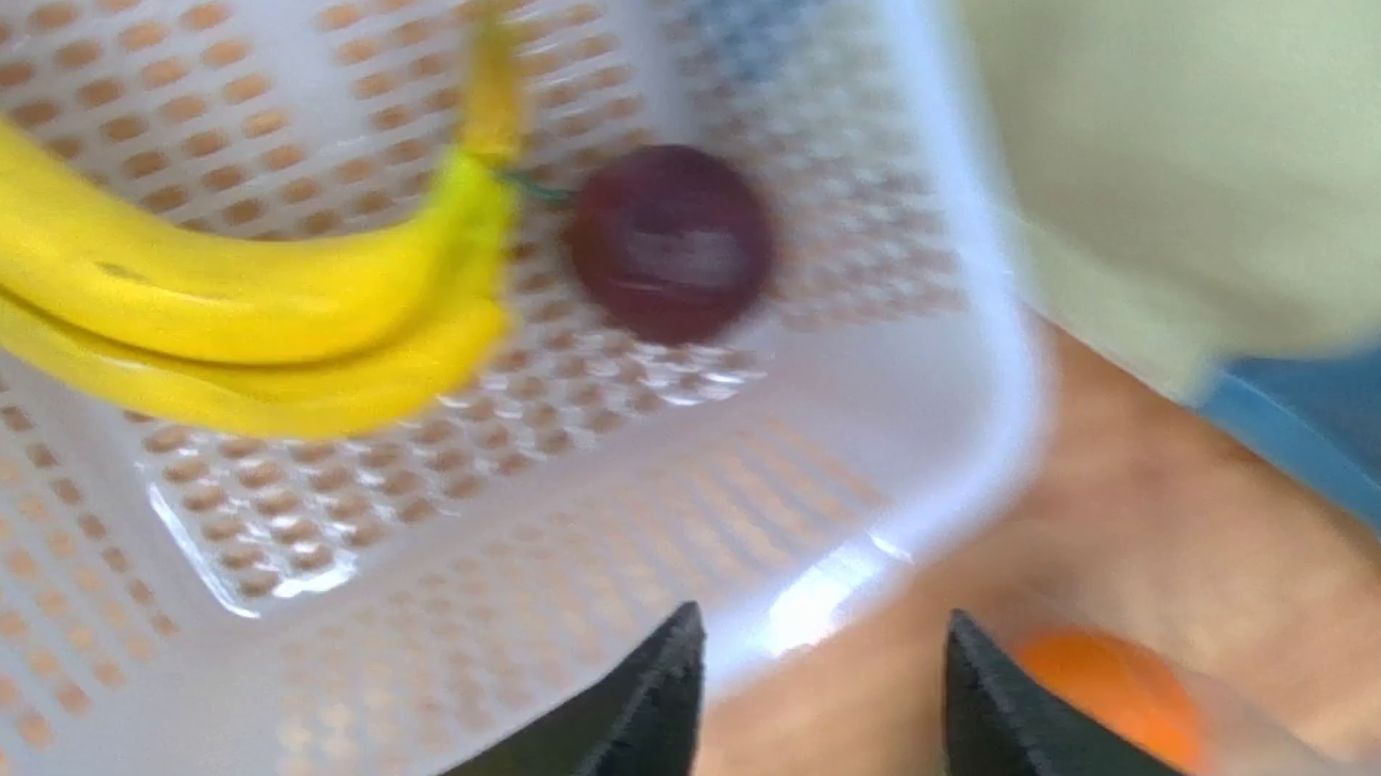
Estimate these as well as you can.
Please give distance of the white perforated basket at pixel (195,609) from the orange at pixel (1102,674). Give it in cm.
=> Roughly 30.0 centimetres
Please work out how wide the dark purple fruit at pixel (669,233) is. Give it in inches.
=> Roughly 2.3 inches
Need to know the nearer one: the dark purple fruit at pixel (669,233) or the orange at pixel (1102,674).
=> The dark purple fruit
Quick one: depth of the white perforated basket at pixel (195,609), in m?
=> Roughly 0.265 metres
